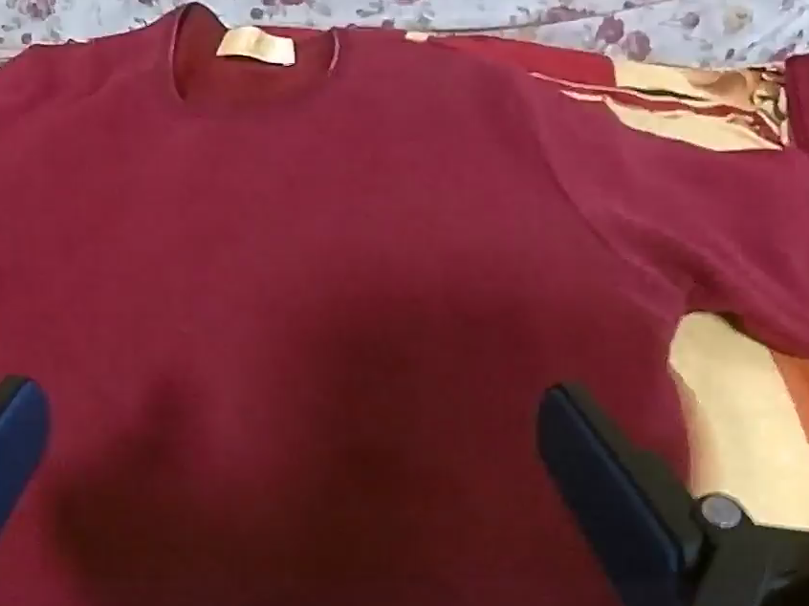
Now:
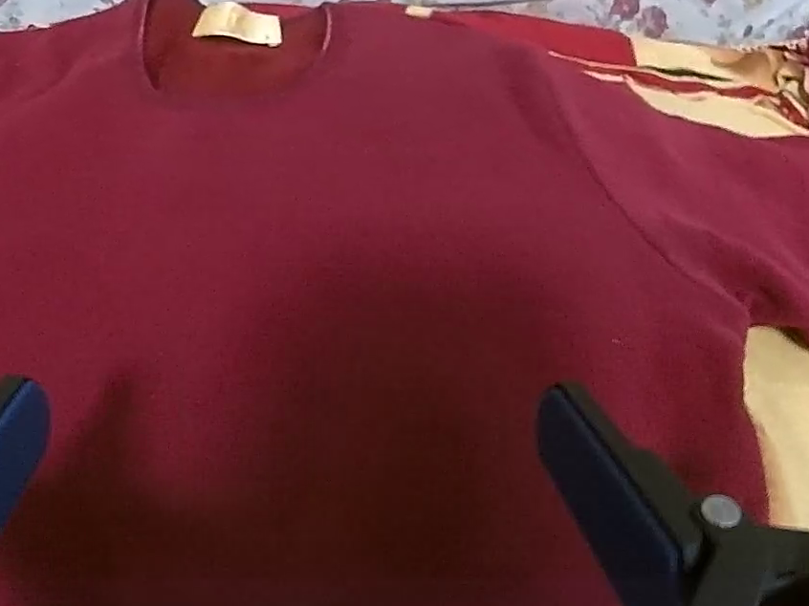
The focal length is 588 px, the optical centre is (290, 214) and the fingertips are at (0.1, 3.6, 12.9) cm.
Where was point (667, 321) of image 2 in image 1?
[608, 304]
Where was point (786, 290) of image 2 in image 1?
[727, 282]
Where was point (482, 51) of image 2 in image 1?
[469, 72]
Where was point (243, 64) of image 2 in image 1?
[260, 81]
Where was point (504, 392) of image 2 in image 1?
[480, 386]
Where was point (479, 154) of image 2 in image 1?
[458, 161]
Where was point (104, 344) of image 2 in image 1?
[129, 340]
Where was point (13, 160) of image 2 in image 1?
[59, 157]
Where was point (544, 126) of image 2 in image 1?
[518, 139]
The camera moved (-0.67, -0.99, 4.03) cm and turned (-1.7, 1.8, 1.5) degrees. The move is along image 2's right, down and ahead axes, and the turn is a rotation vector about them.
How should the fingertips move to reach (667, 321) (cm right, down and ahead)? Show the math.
In image 1: (608, 304)
Lens distortion: too large to triangulate
Depth ≈ 14.7 cm
Right of the camera ≈ 11.3 cm
Down from the camera ≈ 3.2 cm
Offset = (right, down, depth) − fingertips = (11.3, 3.2, 14.7) − (0.1, 3.6, 12.9) = (11.2, -0.4, 1.8) cm
Between the fingers? no
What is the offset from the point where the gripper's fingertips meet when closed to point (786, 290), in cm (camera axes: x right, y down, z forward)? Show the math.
In image 1: (727, 282)
Lens distortion: too large to triangulate
Depth ≈ 14.3 cm
Right of the camera ≈ 16.7 cm
Down from the camera ≈ 2.6 cm
Offset = (right, down, depth) − fingertips = (16.7, 2.6, 14.3) − (0.1, 3.6, 12.9) = (16.6, -1.0, 1.4) cm
Between the fingers? no
